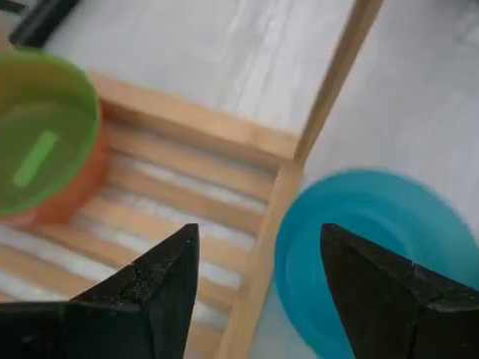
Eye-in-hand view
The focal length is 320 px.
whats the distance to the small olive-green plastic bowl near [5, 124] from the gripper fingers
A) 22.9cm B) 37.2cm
A)
